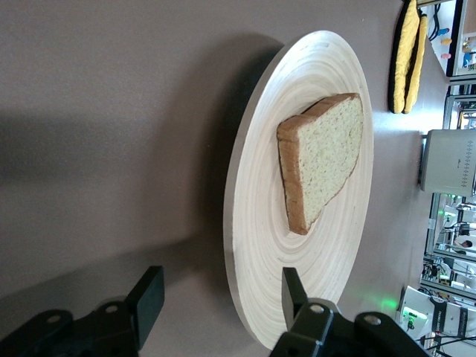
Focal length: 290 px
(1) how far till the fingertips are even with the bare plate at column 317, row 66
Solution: Estimated 4.5 in.
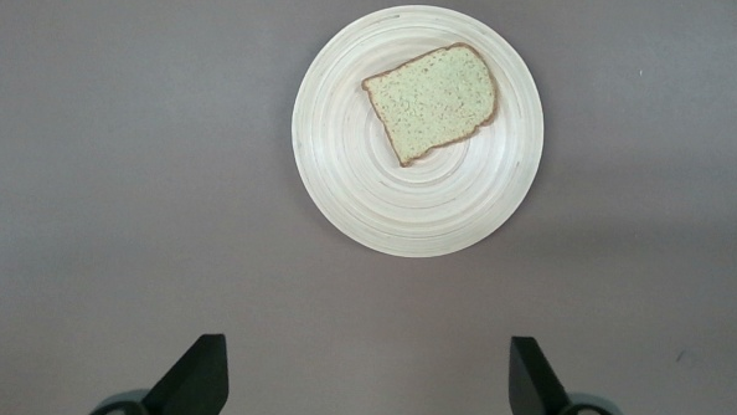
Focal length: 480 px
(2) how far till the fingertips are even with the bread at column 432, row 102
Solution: Estimated 16.9 in.
